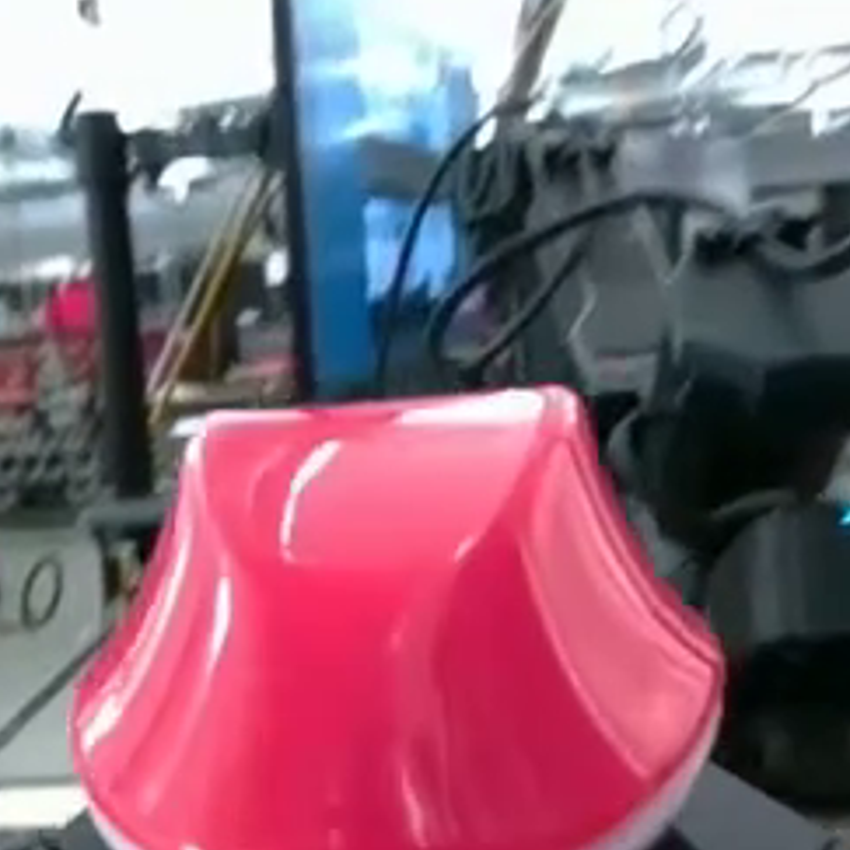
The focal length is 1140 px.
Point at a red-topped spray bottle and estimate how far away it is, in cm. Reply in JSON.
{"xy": [397, 708], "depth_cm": 6.3}
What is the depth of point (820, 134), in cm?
465.4
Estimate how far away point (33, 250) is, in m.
4.827
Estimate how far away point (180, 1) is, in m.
4.309
